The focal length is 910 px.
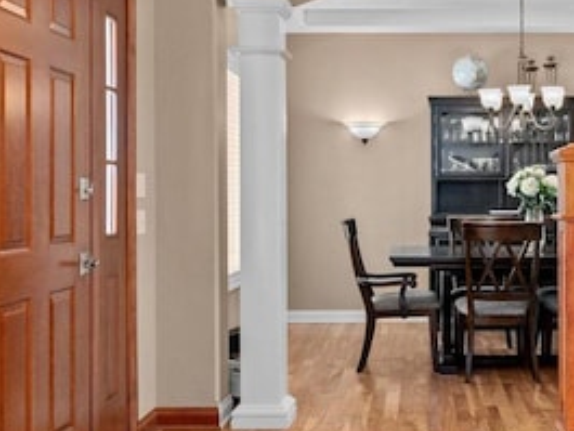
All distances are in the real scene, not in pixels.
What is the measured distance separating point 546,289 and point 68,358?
3.31 m

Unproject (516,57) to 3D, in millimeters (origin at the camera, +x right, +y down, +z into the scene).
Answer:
(2057, -1424, 7941)

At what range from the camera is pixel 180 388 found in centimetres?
448

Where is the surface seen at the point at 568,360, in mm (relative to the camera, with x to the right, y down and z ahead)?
(855, 444, 2684)

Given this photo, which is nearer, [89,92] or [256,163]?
[89,92]

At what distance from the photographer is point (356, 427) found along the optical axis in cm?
441

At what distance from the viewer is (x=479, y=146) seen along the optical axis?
7935mm

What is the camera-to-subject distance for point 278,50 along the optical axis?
4495 millimetres

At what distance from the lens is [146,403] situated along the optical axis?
438 cm

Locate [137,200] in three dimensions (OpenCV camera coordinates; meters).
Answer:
(-0.66, -0.07, 4.24)

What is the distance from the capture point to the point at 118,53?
4.07m

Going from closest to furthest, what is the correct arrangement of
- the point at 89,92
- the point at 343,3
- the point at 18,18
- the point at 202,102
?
the point at 18,18, the point at 89,92, the point at 202,102, the point at 343,3

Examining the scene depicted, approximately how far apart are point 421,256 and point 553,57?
319cm

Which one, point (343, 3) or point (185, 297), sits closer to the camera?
point (185, 297)

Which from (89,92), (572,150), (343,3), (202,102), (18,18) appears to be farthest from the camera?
(343,3)

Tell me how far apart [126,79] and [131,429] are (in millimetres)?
1532

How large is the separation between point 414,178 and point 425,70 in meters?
0.98

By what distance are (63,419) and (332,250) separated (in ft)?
15.7

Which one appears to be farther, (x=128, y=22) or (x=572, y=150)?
(x=128, y=22)

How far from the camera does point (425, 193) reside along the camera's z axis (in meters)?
8.02

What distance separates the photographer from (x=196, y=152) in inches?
175

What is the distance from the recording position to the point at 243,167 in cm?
450

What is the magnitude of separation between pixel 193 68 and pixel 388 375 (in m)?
2.33
